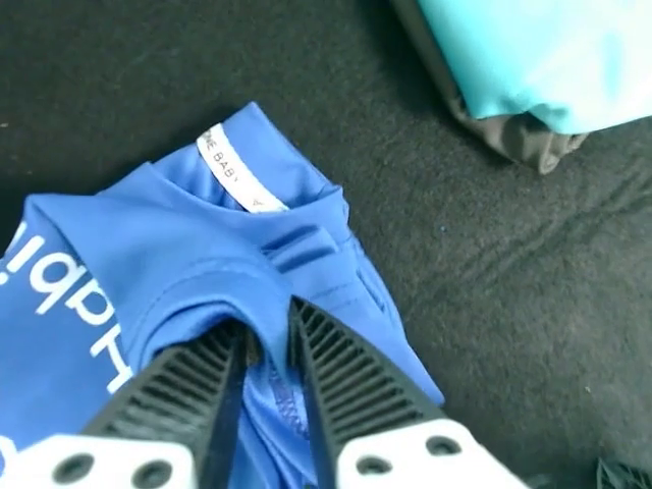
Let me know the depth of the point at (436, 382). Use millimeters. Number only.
190
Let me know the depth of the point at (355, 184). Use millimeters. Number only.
208
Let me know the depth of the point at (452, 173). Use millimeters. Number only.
202
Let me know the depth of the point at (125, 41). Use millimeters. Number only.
233
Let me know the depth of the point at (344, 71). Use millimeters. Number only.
216
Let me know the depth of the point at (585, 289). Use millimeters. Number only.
188
